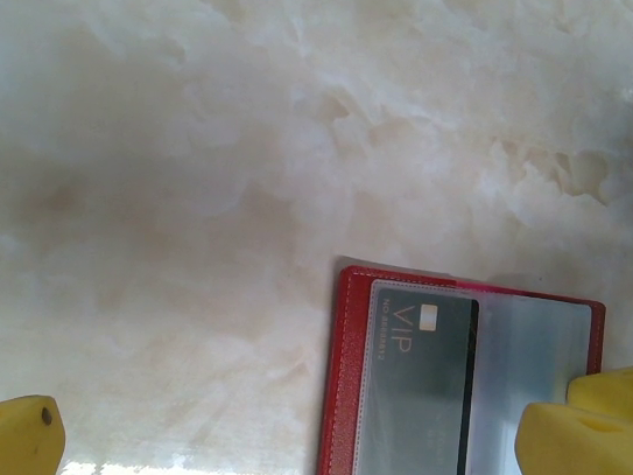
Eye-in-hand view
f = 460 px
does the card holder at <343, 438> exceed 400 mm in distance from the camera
no
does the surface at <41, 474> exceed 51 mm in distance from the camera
yes
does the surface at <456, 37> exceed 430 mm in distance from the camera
no
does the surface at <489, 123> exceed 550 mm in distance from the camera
no
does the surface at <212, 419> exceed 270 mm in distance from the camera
no
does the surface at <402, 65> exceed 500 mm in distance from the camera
no
